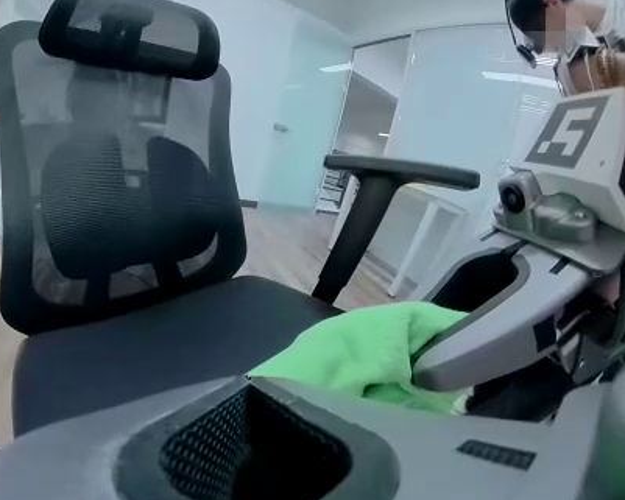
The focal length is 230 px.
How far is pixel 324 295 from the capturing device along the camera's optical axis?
45.8 centimetres

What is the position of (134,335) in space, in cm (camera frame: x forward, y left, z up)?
(24.2, 23.2, -11.6)

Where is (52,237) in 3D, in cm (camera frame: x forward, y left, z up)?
(19.4, 34.3, 2.3)

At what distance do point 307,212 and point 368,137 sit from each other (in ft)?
5.090

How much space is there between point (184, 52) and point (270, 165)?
2.699 meters

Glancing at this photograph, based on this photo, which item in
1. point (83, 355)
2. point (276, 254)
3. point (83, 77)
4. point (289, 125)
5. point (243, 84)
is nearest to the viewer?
point (83, 355)

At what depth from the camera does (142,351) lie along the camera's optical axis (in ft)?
0.731

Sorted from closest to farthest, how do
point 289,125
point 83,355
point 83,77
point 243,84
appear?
point 83,355, point 83,77, point 243,84, point 289,125

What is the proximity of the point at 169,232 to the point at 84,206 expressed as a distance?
0.151 meters

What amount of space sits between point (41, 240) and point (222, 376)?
1.000ft

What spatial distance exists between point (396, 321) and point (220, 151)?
1.571 ft

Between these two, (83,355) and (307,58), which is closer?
(83,355)

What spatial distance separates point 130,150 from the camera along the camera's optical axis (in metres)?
0.297

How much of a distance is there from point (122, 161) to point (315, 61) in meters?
3.342

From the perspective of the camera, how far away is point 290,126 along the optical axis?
2.889 meters

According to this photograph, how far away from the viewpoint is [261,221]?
8.706 feet

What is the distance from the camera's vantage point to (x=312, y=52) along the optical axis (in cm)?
260.1

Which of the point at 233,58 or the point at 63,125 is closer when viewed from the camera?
the point at 63,125

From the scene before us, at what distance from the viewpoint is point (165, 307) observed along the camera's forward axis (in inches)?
12.73

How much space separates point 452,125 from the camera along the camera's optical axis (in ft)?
6.674

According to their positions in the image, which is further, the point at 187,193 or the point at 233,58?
the point at 233,58

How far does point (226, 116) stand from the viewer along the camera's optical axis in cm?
47.5

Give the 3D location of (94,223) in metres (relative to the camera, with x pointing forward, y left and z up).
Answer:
(0.250, 0.314, 0.045)
